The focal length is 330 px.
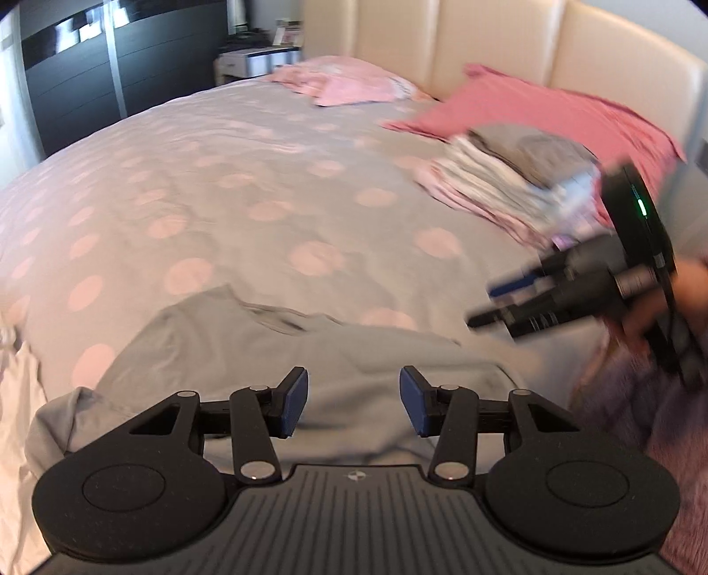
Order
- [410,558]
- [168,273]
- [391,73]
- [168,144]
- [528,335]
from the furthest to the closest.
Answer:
[391,73] > [168,144] > [168,273] > [528,335] > [410,558]

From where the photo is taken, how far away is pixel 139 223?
0.495 m

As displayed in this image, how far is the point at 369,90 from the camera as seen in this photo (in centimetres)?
101.8

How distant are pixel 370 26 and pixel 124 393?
1.546 meters

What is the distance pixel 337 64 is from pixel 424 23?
1.398 ft

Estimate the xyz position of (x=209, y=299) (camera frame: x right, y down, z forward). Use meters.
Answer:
(-0.182, 0.005, 0.383)

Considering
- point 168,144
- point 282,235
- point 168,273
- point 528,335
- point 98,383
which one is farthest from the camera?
point 168,144

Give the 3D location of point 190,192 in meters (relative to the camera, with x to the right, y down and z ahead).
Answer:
(-0.324, -0.202, 0.567)

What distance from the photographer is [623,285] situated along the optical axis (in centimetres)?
17.2

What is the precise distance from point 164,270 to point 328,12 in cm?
157.4

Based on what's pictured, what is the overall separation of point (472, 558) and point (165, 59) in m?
2.627

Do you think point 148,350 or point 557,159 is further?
point 557,159

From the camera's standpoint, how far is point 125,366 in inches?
12.04

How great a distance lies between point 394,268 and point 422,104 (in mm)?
915

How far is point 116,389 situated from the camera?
0.285 m

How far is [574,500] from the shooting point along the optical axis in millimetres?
44

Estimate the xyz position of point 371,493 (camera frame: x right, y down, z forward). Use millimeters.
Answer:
(3, 38, 55)

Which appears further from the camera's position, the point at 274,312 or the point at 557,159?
the point at 557,159

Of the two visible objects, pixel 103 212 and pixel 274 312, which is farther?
pixel 103 212

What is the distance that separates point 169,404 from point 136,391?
0.279 metres

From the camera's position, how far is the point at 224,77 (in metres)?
1.723

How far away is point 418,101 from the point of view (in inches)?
42.12

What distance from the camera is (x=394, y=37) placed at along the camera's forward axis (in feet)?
3.430
